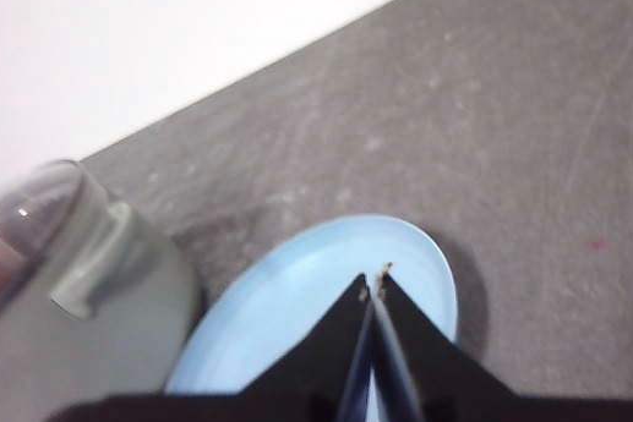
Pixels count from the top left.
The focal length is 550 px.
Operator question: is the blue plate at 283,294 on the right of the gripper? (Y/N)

N.

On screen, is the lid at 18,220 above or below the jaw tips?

Above.

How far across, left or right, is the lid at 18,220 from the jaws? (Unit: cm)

29.0cm left.

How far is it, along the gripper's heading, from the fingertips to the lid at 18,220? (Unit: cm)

29.8cm.

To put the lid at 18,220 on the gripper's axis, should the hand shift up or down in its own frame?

Down.

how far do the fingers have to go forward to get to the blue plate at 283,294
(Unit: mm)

229mm.

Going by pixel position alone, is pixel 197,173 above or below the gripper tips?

Above.

